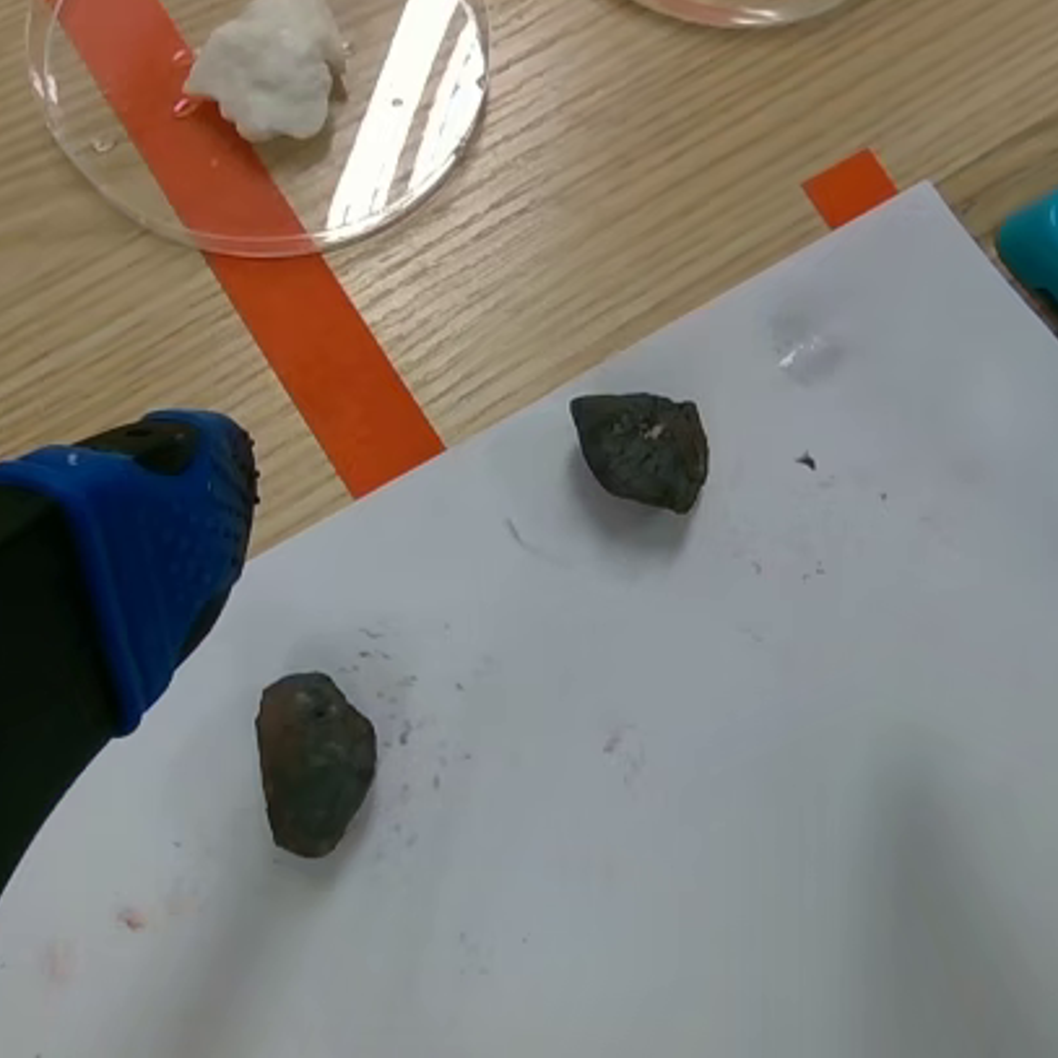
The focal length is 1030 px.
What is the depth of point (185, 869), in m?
0.173
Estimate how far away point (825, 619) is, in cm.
19.7
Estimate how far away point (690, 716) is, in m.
0.189
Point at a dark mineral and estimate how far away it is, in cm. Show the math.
Position in the image: (315, 739)
Edge pixels: (309, 673), (329, 851)
Size in pixels = √((329 − 309)² + (851 − 673)²) = 179 px
Physical size ≈ 2.8 cm
Distance = focal length × physical size ÷ size in pixels = 1030 × 2.8 ÷ 179 = 16.1 cm
